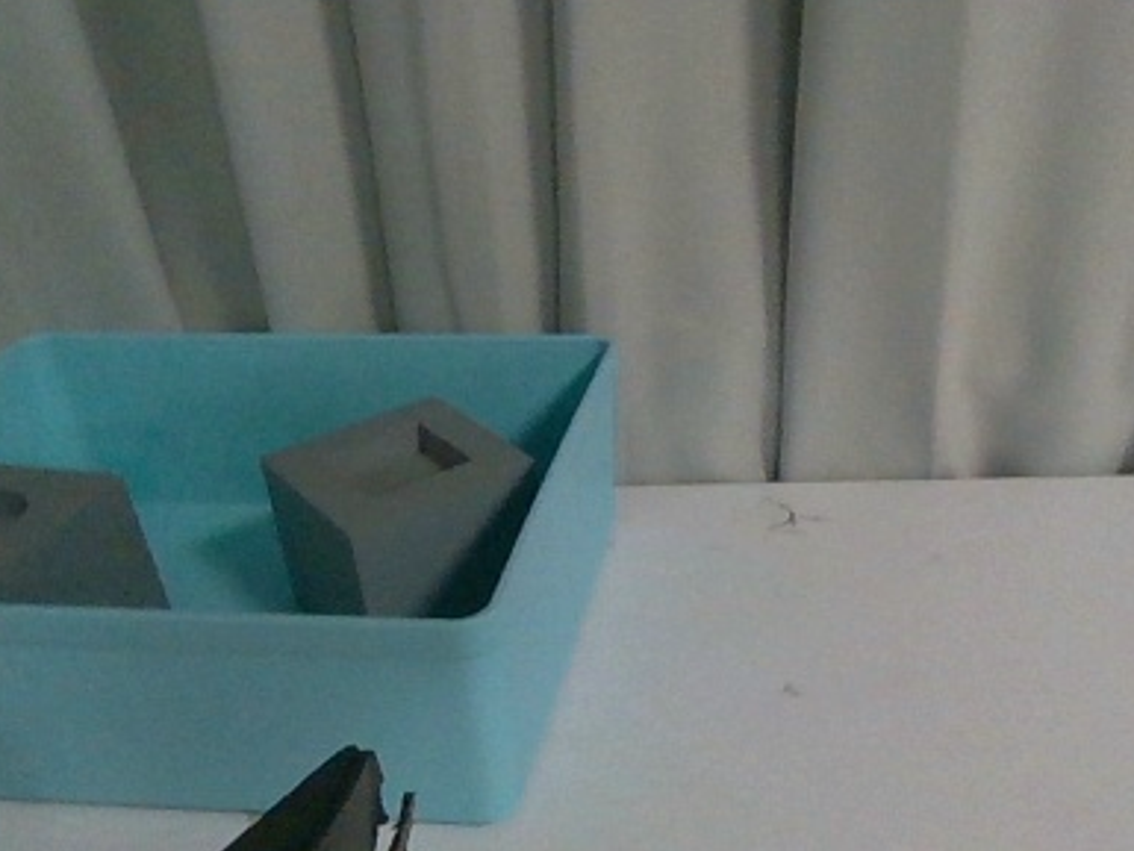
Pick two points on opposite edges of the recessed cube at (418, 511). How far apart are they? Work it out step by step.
True size ≈ 10.9 cm
Edges: (285, 545), (516, 487)
Size in pixels = √((516 - 285)² + (545 - 487)²) = 238 px
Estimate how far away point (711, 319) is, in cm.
60.6
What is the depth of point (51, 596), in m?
0.478
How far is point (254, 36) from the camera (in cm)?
51.7
